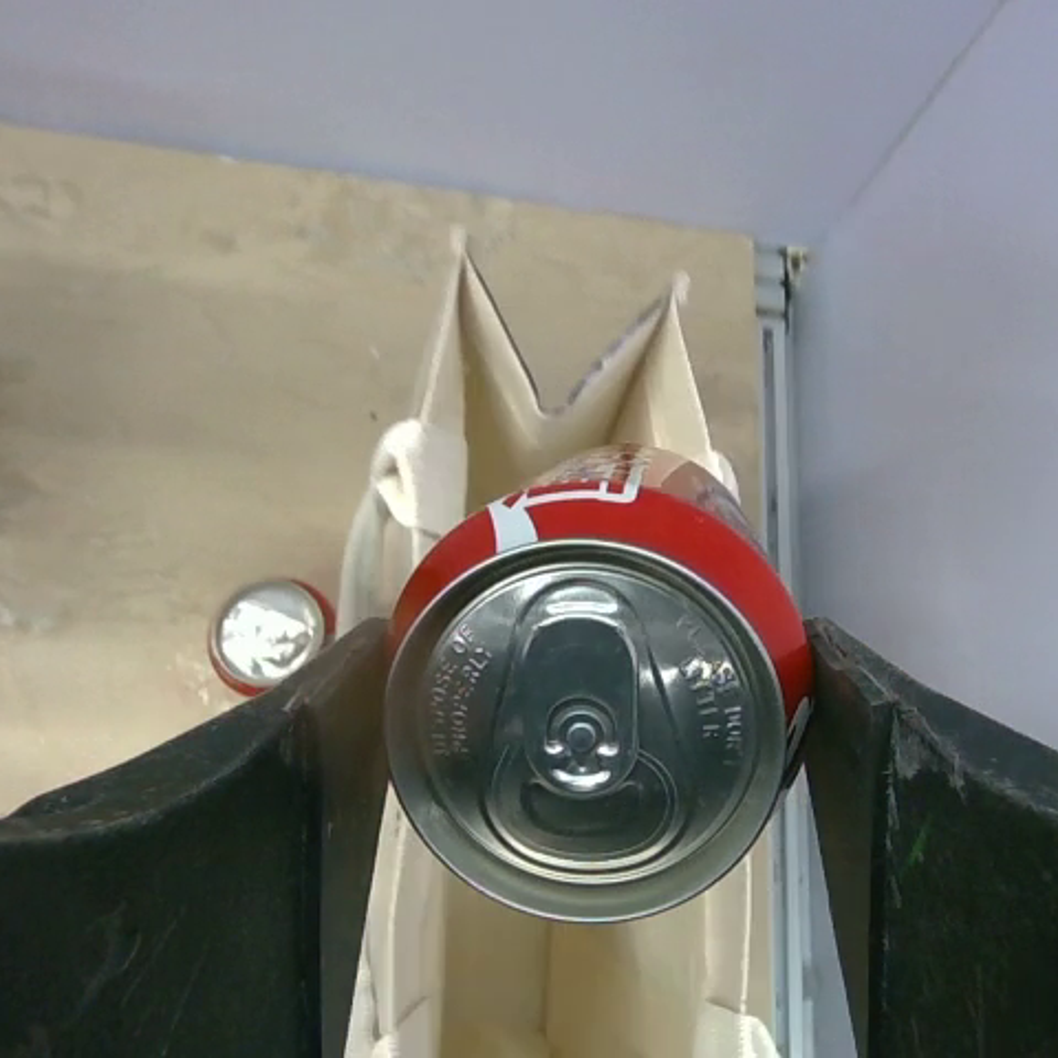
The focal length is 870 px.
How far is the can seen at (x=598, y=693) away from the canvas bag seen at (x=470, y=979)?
About 47.3 cm.

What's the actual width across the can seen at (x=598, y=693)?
About 6.3 cm.

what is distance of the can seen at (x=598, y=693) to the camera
About 11.6 cm.

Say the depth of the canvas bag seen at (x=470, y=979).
About 51.4 cm.

